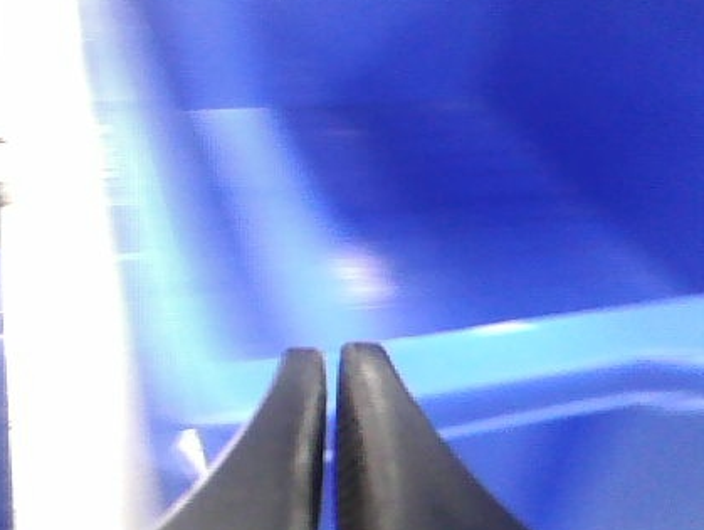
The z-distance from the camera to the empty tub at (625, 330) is 0.194 m.
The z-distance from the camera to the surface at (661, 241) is 0.489 m.
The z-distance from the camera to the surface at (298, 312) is 0.501 m.
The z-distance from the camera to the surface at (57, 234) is 0.471 m.
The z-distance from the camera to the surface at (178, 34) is 0.591 m.
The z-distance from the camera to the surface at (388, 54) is 0.612 m.
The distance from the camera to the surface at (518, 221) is 0.569 m.
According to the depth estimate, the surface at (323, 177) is 0.588 m from the camera.
